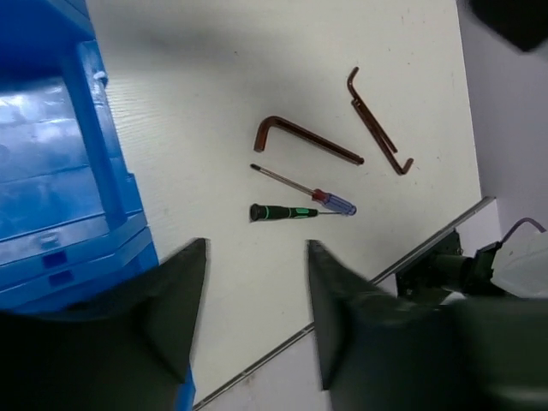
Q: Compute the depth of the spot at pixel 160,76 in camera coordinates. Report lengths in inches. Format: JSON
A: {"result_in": 12.6}
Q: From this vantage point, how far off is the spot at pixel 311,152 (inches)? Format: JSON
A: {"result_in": 17.0}
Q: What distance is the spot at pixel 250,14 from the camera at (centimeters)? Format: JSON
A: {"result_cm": 37.2}
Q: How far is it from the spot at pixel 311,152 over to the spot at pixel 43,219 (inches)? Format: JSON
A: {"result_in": 11.7}
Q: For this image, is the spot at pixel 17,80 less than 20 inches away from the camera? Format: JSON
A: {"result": true}
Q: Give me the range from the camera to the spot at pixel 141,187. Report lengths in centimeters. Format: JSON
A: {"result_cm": 31.3}
